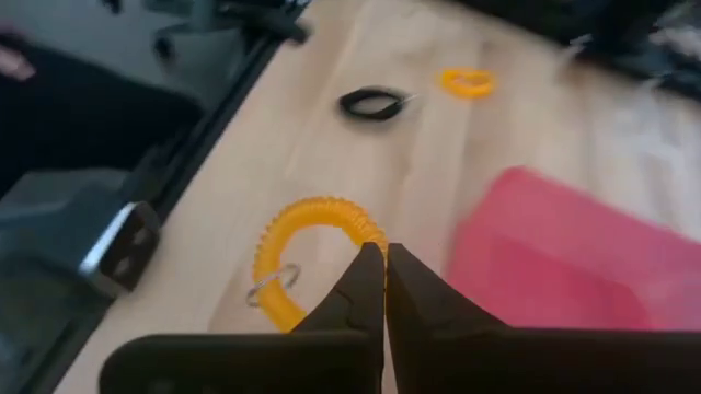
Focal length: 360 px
Looking through the camera, which side of the orange keychain near (x=468, y=82) does the black spring keychain near (x=352, y=102) sit on, left or right?
[1] right
[2] left
[2]
Is pulling the orange keychain near (x=468, y=82) to the left in the photo a way to move it away from the black spring keychain near (x=352, y=102)?
[1] no
[2] yes
[1]
